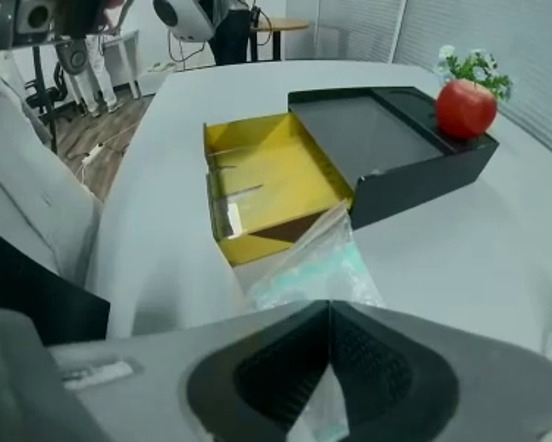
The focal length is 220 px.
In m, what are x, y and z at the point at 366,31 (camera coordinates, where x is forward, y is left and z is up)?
(0.963, -0.485, 1.134)

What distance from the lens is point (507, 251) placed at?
0.185 m

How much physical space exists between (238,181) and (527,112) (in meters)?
0.855

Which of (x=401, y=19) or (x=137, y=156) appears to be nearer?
(x=137, y=156)

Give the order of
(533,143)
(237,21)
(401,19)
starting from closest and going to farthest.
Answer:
(533,143), (401,19), (237,21)

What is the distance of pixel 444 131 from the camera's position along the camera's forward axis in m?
0.219

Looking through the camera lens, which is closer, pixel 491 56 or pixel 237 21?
pixel 491 56

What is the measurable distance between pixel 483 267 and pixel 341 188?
19.8cm

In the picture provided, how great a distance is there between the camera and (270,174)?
29.1 cm

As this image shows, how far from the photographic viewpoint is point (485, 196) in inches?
9.51

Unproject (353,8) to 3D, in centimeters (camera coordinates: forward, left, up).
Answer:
(98.4, -42.0, 136.9)

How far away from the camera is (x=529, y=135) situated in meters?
0.354

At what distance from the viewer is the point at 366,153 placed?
218 mm

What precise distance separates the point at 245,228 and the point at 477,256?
0.270m

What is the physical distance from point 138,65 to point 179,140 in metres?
3.143

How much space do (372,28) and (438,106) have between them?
1227mm

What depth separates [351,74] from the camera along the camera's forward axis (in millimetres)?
559

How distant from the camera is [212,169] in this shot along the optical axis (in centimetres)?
26.5

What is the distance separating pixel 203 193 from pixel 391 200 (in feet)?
0.745

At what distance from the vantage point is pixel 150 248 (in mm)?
242

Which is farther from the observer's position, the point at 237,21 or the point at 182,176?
the point at 237,21

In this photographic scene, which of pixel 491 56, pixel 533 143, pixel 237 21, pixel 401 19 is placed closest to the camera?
pixel 491 56

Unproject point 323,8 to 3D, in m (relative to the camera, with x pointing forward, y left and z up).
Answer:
(1.296, -0.290, 1.719)
